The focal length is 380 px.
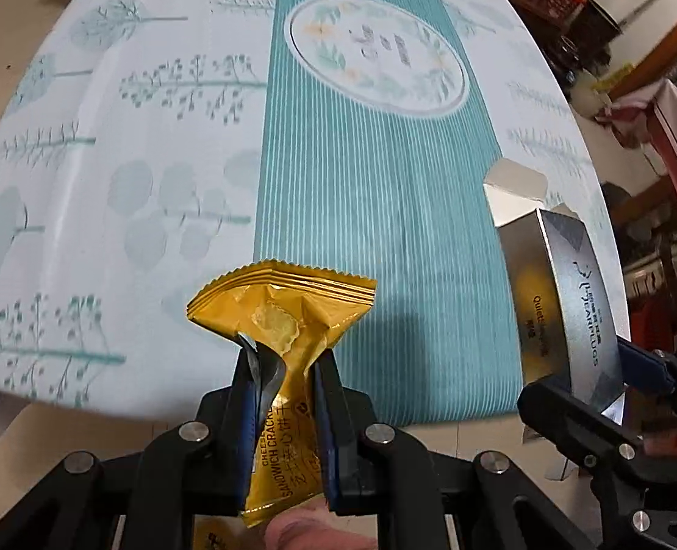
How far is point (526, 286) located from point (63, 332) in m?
0.252

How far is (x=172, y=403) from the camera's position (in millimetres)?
199

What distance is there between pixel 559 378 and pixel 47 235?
0.982 feet

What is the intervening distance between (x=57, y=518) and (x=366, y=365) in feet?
0.689

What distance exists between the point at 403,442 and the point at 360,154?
24.9 cm

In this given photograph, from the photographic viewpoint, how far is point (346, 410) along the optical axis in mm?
84

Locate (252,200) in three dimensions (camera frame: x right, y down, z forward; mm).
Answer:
(-59, -51, 250)

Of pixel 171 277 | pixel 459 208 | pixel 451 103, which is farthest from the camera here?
pixel 451 103

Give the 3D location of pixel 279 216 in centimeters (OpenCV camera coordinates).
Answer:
(-4.0, -4.0, 25.2)

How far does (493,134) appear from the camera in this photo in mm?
344

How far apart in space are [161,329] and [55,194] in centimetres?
13.2

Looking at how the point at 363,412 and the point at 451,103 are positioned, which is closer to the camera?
the point at 363,412

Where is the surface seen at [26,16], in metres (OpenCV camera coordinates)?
(-1.395, -1.242, 0.965)

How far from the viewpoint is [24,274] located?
0.188 meters

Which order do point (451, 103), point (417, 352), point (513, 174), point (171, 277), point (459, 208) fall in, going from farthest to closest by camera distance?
point (451, 103)
point (459, 208)
point (417, 352)
point (171, 277)
point (513, 174)

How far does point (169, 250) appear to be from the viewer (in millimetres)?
224

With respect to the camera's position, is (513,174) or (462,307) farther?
(462,307)

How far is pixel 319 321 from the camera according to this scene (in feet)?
0.344

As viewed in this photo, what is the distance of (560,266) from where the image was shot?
12.3 centimetres

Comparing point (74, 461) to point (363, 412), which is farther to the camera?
point (363, 412)

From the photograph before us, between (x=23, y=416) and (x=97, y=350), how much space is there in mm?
822

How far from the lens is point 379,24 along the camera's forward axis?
1.167 ft

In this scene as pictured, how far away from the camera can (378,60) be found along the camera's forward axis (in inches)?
13.04
